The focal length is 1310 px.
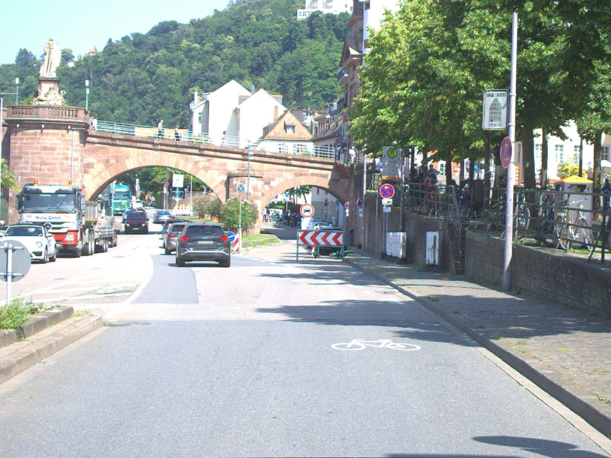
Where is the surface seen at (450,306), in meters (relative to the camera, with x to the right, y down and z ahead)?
(2.33, 1.24, 21.01)

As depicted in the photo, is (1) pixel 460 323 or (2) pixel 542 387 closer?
(2) pixel 542 387

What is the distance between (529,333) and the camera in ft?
52.6

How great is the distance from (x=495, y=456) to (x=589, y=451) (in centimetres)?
72

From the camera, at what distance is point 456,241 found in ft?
121

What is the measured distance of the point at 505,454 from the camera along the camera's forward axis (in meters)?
8.23

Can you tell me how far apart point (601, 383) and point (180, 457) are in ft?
14.2

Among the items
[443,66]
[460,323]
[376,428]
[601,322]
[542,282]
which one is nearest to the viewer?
[376,428]

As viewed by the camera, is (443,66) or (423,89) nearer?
(443,66)

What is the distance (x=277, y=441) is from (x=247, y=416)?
900 mm

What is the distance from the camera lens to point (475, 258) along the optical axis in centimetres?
3458

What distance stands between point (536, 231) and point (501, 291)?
5.62ft

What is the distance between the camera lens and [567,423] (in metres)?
9.49

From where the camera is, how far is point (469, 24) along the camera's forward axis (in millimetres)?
30808

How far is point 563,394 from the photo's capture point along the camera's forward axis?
10925 mm

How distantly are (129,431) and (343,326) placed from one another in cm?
915

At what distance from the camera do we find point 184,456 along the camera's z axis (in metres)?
8.08

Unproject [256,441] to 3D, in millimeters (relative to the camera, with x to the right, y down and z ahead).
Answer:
(-319, 1384, 8571)

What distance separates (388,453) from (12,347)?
5.91 m

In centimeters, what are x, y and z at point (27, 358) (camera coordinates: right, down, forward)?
(-266, 123, 1258)

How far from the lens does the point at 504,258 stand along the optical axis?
28.2 meters

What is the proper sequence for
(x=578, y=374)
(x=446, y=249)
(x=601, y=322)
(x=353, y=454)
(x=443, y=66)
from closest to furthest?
(x=353, y=454) < (x=578, y=374) < (x=601, y=322) < (x=443, y=66) < (x=446, y=249)

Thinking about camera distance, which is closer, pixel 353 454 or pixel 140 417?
pixel 353 454
